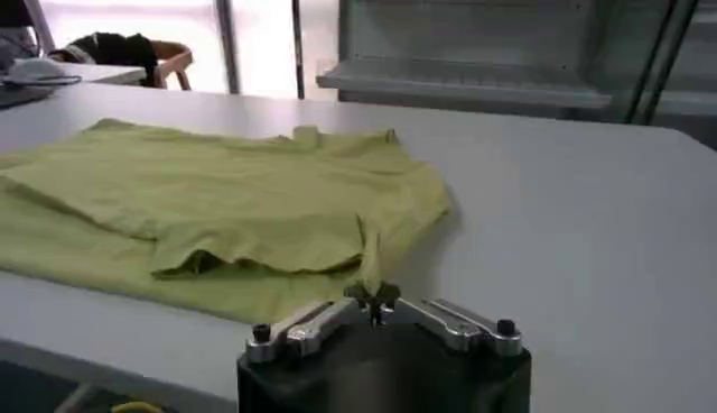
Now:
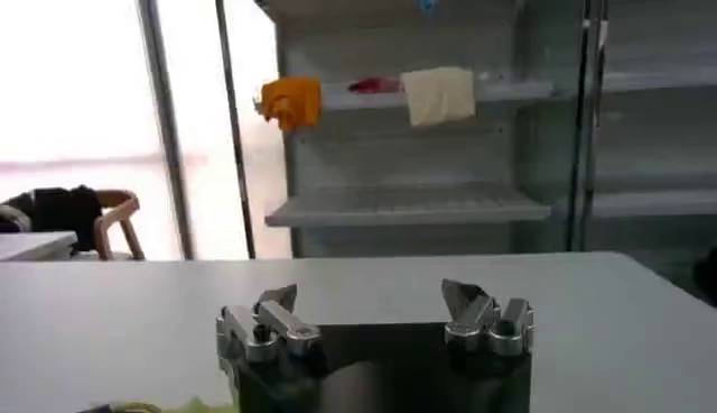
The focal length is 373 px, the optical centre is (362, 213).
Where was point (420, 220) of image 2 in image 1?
[472, 95]
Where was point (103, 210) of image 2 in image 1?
[159, 60]
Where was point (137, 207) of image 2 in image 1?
[190, 60]
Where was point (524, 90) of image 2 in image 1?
out of view
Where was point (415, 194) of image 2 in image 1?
[470, 71]
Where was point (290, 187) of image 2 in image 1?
[343, 52]
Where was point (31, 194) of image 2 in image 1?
[94, 38]
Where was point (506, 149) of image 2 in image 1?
[581, 31]
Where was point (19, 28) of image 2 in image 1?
out of view
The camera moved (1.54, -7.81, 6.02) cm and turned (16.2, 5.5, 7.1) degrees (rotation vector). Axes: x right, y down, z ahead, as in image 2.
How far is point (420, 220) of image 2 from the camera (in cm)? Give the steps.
Same point in image 1: (472, 95)
Lens distortion: small
With the camera's turn undone = (472, 95) rotated by (-16.2, -5.5, -7.1) degrees = (422, 196)
Parallax in y = 196 − 220 = -24 px
Pixels from centre = 196 − 213 = -17 px
Depth = (focal length × move down − pixels from centre × move ahead) ÷ parallax = (373 × (-7.81) − (-17) × 6.02) ÷ (-24) = (-2913.13 − (-102.34)) ÷ (-24) = -2810.79 ÷ (-24) = 117.1 cm
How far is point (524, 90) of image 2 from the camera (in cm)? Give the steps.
Same point in image 1: out of view, so can't triangulate
Depth by eye ≈ 107.1 cm
